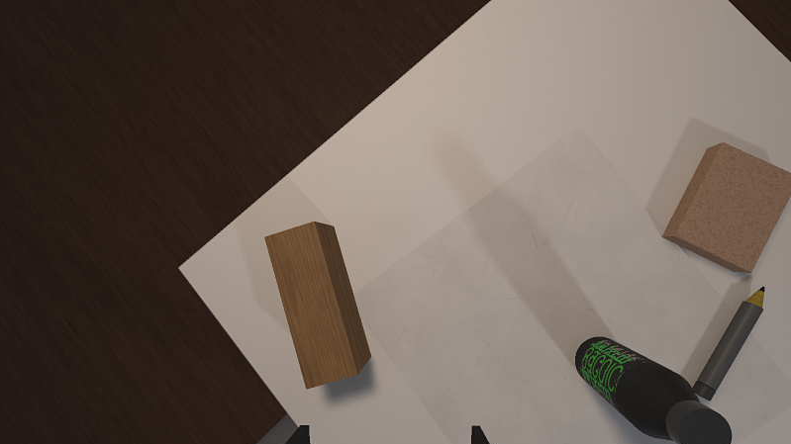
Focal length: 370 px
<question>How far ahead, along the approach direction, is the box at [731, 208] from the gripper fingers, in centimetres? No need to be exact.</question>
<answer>Around 20 centimetres</answer>
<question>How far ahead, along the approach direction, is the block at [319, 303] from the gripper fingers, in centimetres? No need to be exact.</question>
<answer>Around 19 centimetres</answer>
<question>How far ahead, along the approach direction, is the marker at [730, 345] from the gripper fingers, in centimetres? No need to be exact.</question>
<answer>Around 19 centimetres</answer>
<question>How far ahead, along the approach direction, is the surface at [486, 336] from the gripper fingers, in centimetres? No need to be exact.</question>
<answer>Around 22 centimetres</answer>
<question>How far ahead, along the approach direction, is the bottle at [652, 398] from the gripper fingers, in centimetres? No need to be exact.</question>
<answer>Around 9 centimetres</answer>
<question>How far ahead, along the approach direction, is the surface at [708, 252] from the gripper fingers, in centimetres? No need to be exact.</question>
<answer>Around 20 centimetres</answer>
